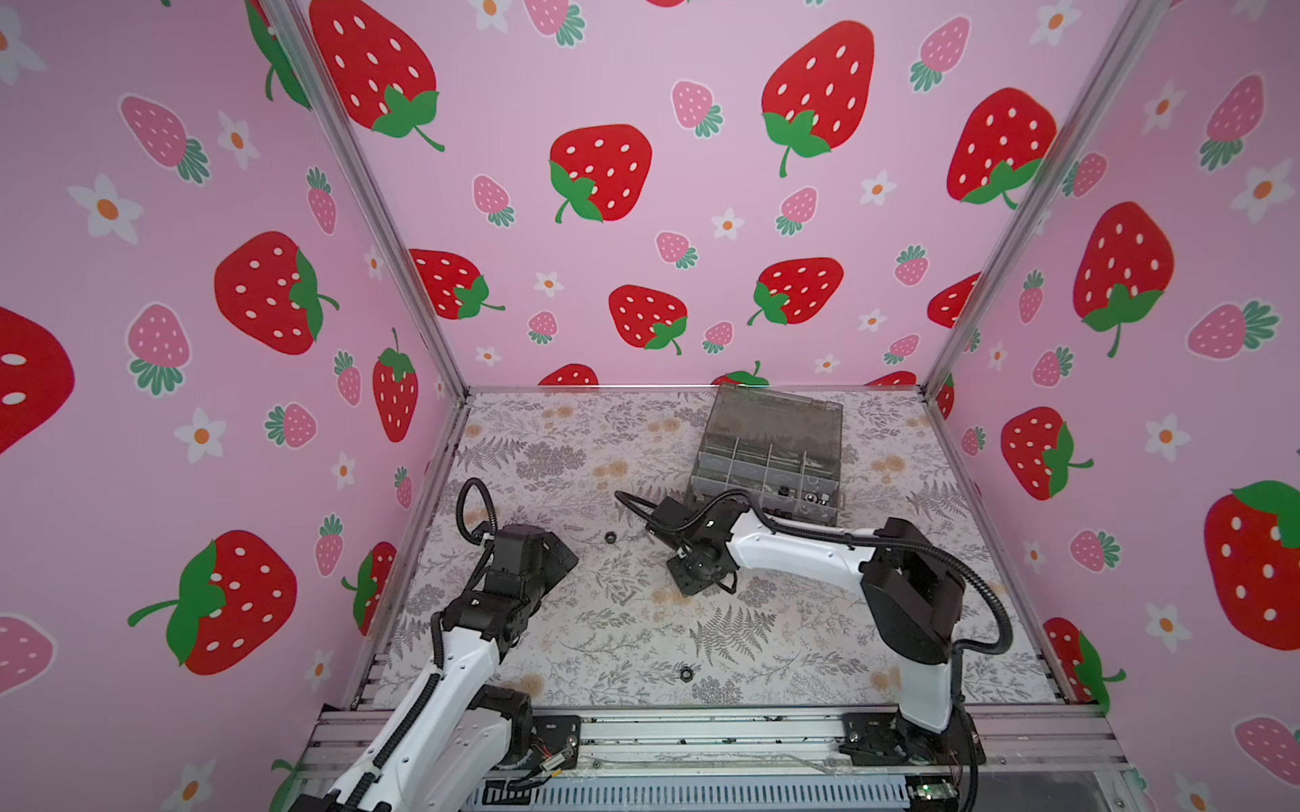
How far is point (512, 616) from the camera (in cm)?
58.5
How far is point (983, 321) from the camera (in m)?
1.08
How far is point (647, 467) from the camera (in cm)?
108.8
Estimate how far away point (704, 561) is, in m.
0.66
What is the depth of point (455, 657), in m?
0.52
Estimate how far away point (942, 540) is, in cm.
97.3
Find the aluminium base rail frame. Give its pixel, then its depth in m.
(616, 743), 0.766 m
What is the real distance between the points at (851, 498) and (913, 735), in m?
0.47
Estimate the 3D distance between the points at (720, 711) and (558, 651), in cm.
28.7
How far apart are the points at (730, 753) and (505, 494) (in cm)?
64.1
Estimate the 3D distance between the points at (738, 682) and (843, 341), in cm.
78.5
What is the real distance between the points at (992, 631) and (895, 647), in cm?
49.5
